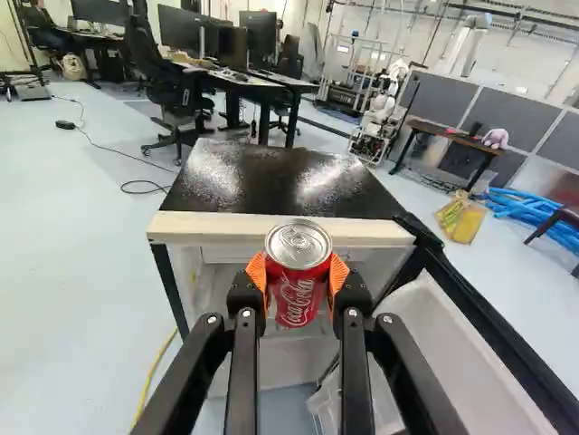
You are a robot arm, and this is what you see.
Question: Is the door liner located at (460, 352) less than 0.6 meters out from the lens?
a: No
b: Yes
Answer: b: Yes

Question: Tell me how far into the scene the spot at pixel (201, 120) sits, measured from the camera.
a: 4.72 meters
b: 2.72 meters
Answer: b: 2.72 meters

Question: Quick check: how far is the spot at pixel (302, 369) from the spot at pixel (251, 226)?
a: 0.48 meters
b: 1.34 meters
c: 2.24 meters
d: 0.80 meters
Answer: d: 0.80 meters

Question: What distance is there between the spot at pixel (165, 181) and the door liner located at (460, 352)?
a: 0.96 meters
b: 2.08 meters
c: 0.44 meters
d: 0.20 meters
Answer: b: 2.08 meters

